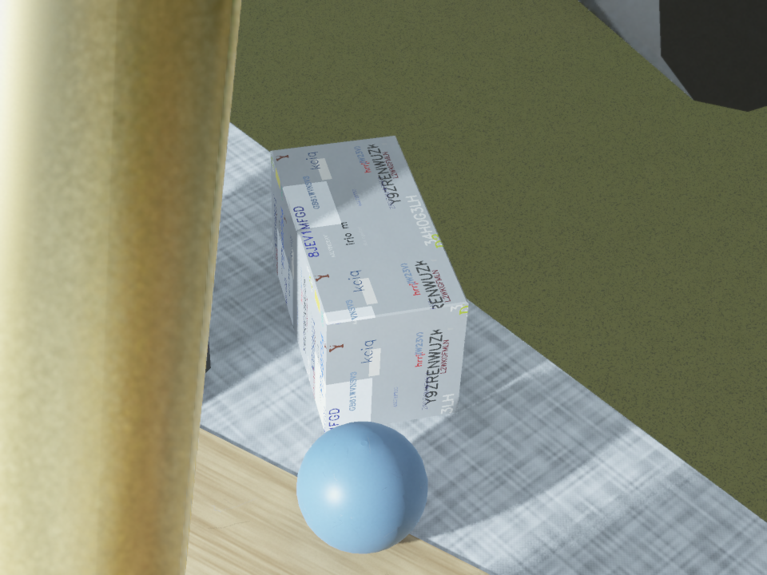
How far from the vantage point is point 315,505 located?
23.15 inches

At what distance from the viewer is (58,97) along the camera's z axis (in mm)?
246

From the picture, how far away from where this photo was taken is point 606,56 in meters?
2.160

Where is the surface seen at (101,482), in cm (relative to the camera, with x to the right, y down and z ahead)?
(-6.2, 4.3, 30.9)

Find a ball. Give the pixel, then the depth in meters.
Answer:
(362, 487), 0.580 meters

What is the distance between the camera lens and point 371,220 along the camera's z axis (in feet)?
2.211

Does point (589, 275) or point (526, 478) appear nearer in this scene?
point (526, 478)

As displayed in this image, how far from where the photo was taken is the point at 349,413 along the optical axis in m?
0.663

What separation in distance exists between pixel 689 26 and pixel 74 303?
13.1 cm

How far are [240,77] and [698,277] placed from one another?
2.433 ft

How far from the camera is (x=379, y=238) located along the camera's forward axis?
0.664m

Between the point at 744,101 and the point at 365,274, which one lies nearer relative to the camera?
the point at 744,101

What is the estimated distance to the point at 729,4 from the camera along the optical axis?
0.890ft

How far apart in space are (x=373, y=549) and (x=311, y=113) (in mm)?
1474

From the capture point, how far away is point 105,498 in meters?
0.313

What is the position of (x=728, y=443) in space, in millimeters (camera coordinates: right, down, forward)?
(386, 175, 1577)

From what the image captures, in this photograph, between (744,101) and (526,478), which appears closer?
(744,101)

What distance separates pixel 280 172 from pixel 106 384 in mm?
415
